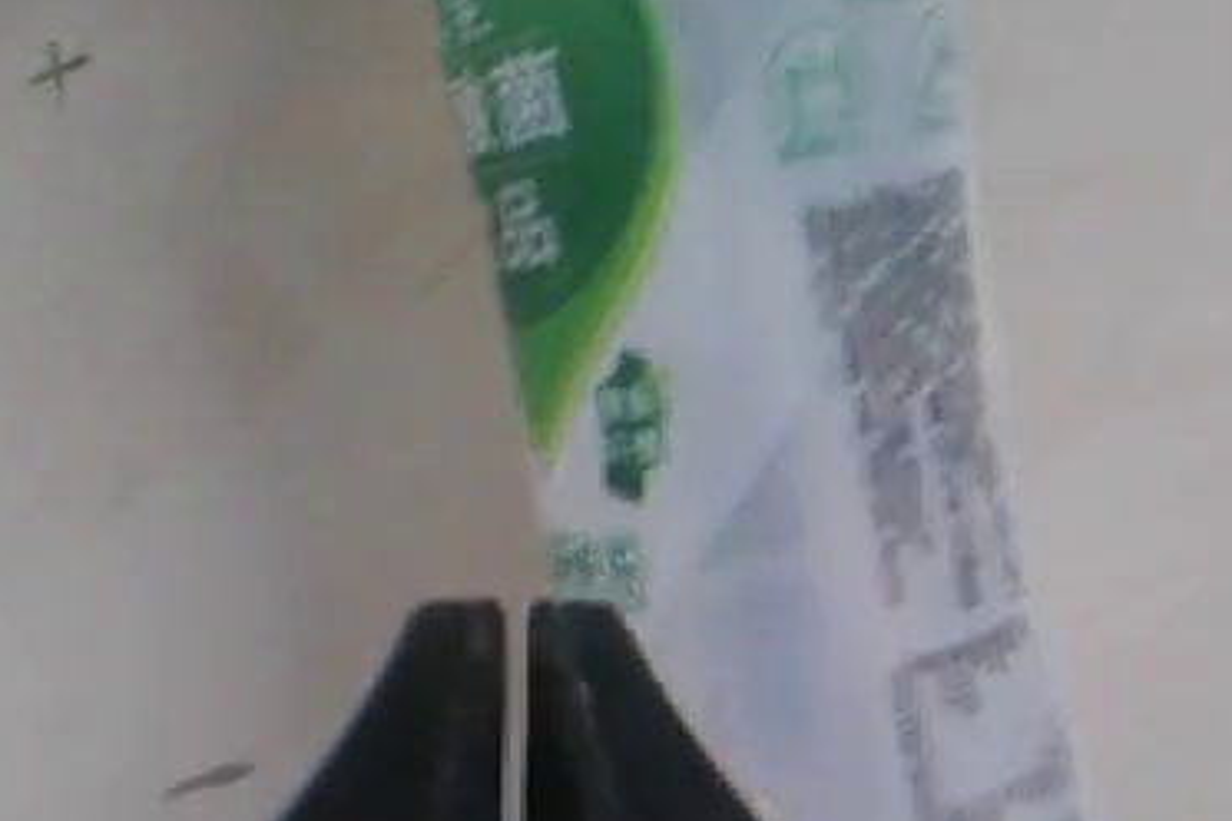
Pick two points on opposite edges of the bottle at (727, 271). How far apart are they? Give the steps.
Real size ≈ 5.2 cm
Endpoints: (506, 303), (972, 237)
Size in pixels = √((972 - 506)² + (303 - 237)²) = 471 px
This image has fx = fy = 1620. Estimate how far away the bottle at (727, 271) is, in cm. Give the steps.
Distance from the camera = focal length · real size / size in pixels = 1620 · 5.2 / 471 = 17.9 cm
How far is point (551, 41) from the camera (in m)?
0.171
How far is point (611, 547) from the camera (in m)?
0.178
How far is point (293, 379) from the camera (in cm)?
23.7
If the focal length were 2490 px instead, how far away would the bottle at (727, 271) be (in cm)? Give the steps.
Distance from the camera = focal length · real size / size in pixels = 2490 · 5.2 / 471 = 27.5 cm
